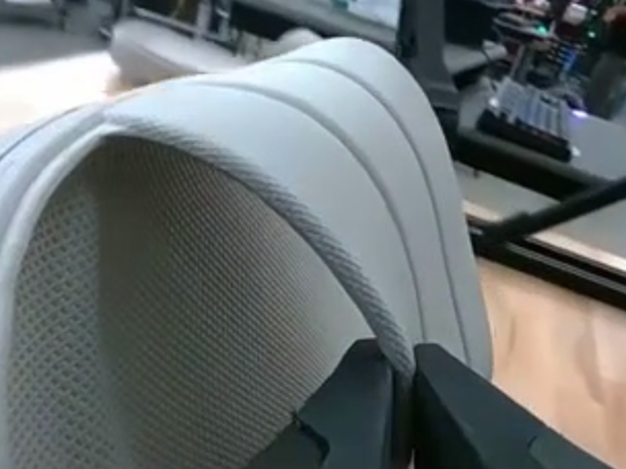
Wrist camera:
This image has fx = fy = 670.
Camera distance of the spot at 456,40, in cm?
128.6 cm, roughly.
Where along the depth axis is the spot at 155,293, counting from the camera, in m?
Looks like 0.133 m.
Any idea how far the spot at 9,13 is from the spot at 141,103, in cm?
The distance is about 469.4 cm.
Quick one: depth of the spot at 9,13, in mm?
4206 mm.
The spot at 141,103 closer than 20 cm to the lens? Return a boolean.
true
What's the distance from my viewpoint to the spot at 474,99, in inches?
It's roughly 45.5 in from the lens.
